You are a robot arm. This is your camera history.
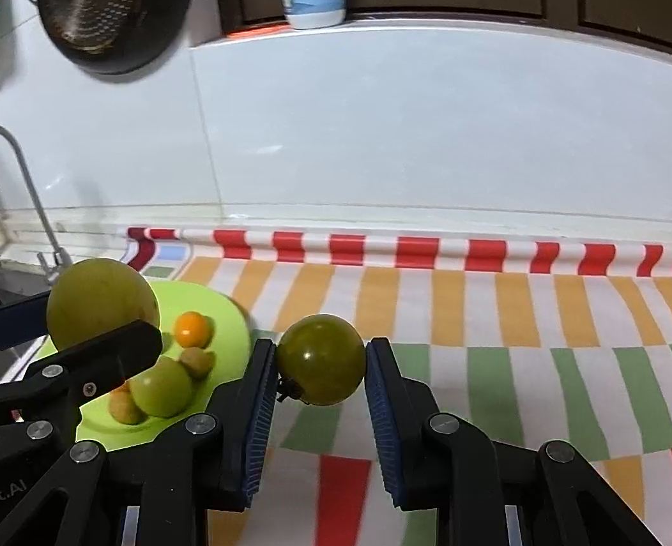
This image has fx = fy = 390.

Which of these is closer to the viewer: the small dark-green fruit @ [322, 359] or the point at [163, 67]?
small dark-green fruit @ [322, 359]
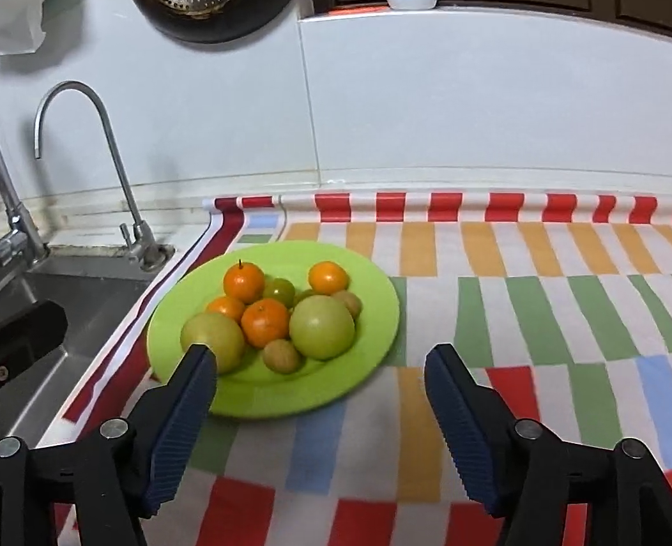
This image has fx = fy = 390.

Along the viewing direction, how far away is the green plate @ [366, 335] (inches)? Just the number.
12.2
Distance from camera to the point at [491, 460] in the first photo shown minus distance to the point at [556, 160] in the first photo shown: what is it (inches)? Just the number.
-10.9
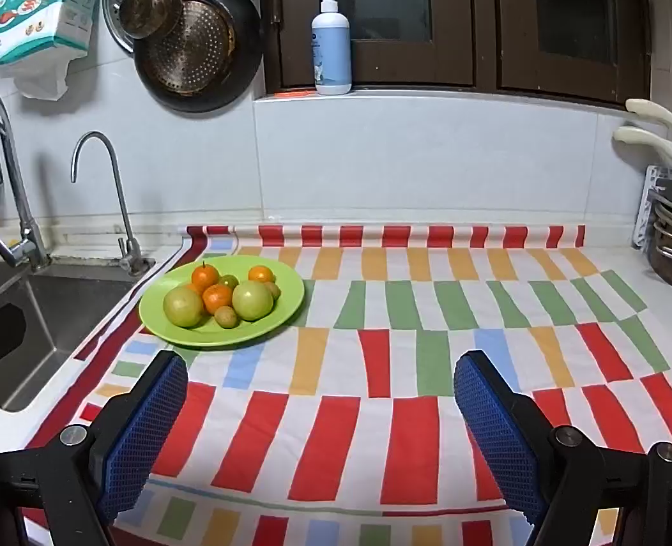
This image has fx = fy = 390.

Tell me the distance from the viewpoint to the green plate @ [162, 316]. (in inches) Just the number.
18.1
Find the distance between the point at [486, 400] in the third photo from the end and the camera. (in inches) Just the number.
11.0
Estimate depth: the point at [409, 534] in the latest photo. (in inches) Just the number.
9.3
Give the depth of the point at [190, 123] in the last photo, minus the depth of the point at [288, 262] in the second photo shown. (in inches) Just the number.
7.6
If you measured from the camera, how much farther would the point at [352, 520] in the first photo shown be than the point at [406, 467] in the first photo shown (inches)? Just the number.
5.6
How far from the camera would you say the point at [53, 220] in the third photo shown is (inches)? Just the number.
28.2
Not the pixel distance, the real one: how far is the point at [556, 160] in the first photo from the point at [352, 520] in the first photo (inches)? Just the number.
14.4
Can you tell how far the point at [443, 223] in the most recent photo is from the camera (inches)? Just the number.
25.0
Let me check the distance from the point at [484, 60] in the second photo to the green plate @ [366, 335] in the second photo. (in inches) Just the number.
12.5
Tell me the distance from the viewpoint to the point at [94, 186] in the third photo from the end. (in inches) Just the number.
18.5
